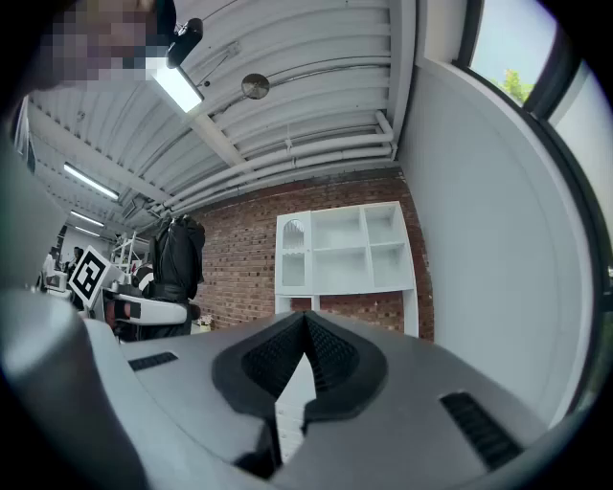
**what depth is pixel (x=410, y=297) at**
About 85.1 cm

**How far from the camera would you say pixel (x=400, y=287) is?**
About 82.5 cm

**How far does pixel (x=370, y=167) lie from the point of view of this shot?**
About 144.2 cm

**Which is closer: pixel (x=374, y=207), pixel (x=287, y=183)?**
Pixel (x=374, y=207)

**Does pixel (x=305, y=274) fall at a range of less than 40 cm from the camera? Reply YES or NO.**
NO

**What's the depth to pixel (x=274, y=238)?**
About 151.6 cm

**Measure pixel (x=410, y=297) to pixel (x=287, y=183), straight line.**
About 168.9 cm

